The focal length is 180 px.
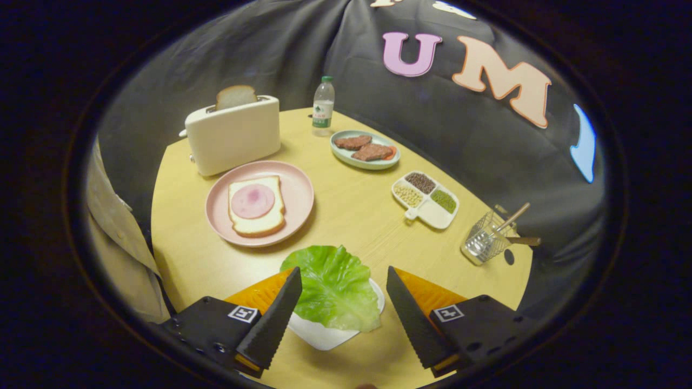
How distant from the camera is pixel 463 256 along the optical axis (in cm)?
30.3

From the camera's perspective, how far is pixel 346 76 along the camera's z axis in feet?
2.075

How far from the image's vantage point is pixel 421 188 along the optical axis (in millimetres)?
403

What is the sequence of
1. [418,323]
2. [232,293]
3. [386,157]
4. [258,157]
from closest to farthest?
[418,323], [232,293], [258,157], [386,157]

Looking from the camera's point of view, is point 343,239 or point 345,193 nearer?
point 343,239

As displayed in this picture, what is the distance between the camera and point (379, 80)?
555mm

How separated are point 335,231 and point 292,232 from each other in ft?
0.266

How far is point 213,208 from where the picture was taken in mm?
246

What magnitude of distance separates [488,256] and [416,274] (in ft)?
0.562

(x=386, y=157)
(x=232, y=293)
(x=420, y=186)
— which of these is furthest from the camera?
(x=386, y=157)

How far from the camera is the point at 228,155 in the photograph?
0.298 meters

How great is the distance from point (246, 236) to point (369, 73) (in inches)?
31.54

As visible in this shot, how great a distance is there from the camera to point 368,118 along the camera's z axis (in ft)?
2.332

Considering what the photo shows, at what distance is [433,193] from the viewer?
0.405m

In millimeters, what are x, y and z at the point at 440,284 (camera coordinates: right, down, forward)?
(161, 172, 257)

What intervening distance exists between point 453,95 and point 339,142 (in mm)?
429

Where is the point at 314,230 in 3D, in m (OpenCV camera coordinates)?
(-0.064, 0.058, 0.299)

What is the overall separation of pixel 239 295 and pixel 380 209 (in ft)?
1.024

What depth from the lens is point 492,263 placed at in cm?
29.0

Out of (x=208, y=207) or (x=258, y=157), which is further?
(x=258, y=157)

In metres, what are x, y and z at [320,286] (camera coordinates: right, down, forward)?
(-0.042, 0.132, 0.211)

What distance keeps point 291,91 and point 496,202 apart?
1.064 meters

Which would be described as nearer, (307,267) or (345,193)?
(307,267)
